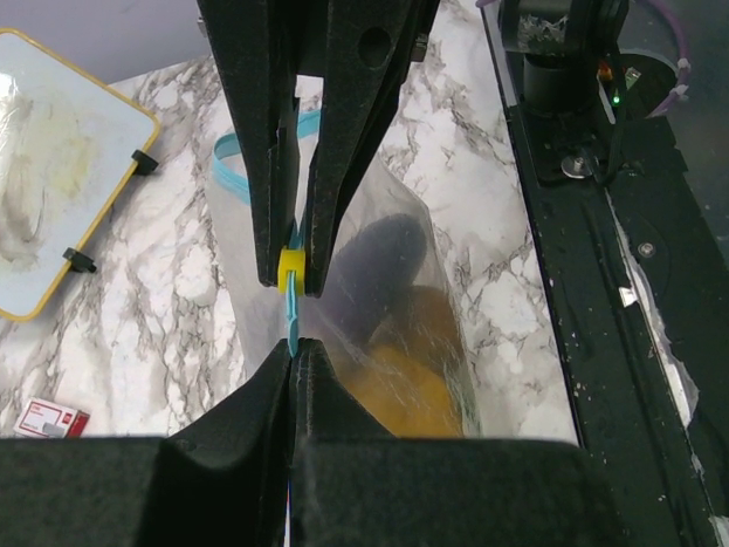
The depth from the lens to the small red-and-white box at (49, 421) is 0.482 meters.
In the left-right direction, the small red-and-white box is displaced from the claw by 0.252 meters left.
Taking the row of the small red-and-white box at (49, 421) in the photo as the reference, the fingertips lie above it.
